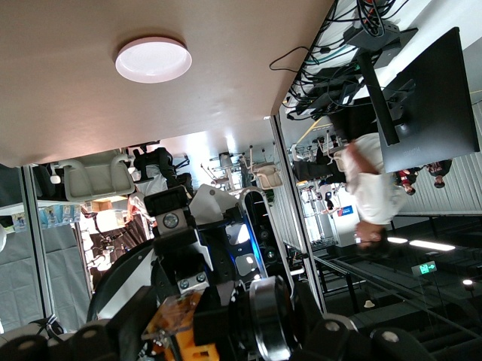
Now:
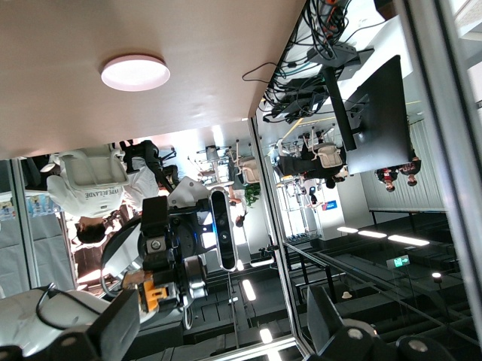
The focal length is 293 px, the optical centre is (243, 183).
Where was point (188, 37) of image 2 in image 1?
[214, 14]
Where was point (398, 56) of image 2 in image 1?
[456, 28]
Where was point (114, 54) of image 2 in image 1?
[130, 36]
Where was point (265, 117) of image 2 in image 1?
[289, 114]
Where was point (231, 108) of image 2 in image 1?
[254, 104]
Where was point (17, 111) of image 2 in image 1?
[24, 110]
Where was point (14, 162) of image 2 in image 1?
[26, 169]
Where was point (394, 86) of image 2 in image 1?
[450, 64]
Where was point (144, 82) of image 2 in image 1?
[162, 72]
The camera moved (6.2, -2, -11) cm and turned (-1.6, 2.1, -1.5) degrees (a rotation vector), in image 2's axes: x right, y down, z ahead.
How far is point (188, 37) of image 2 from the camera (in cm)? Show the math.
Same point in image 1: (214, 14)
Lens distortion: small
Without the rotation = (214, 14) rotated by (1.6, -2.1, 1.5) degrees = (207, 1)
Parallax in y = 1 - 37 = -36 px
Pixels from centre = 1 - 183 = -182 px
Depth = (focal length · move down - pixels from centre · move ahead) / parallax = (293 · (-2) - (-182) · (-11)) / (-36) = (-586 - 2002) / (-36) = -2588 / (-36) = 71.9 cm
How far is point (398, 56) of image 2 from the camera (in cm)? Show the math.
Same point in image 1: (456, 28)
Lens distortion: small
Without the rotation = (456, 28) rotated by (1.6, -2.1, 1.5) degrees = (447, 27)
Parallax in x = 447 - 398 = 49 px
Pixels from centre = 447 - 243 = 204 px
Depth = (focal length · move right - pixels from centre · move ahead) / parallax = (293 · 6.2 - 204 · (-11)) / 49 = (1816.6 - (-2244)) / 49 = 4060.6 / 49 = 82.9 cm
